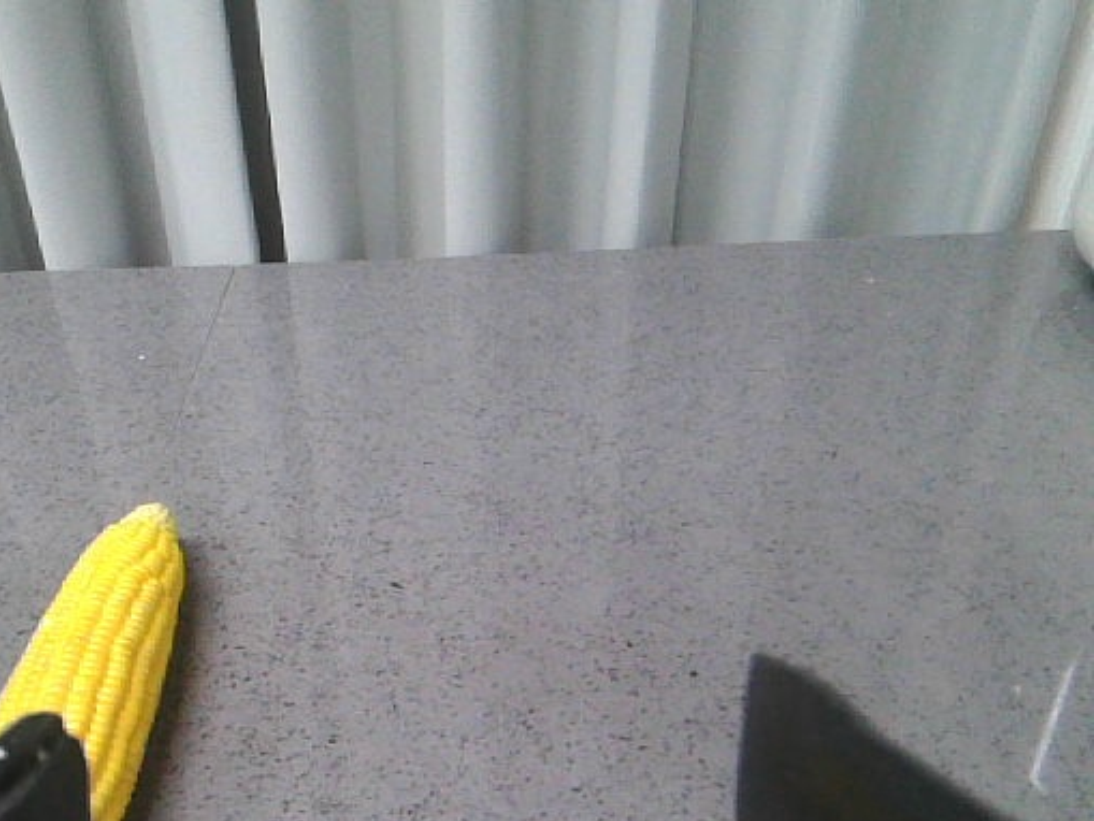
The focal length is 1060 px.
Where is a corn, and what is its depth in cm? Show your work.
Location: (93, 665)
Edge pixels: (29, 645), (157, 695)
Apparent span = sqrt((157 - 29)**2 + (695 - 645)**2) = 137 px
Actual span ~ 4.7 cm
Depth = focal length * actual span / apparent span = 1060 * 4.7 / 137 = 36.4 cm
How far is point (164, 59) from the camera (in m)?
0.682
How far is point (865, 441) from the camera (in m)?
0.524
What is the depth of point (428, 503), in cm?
49.9
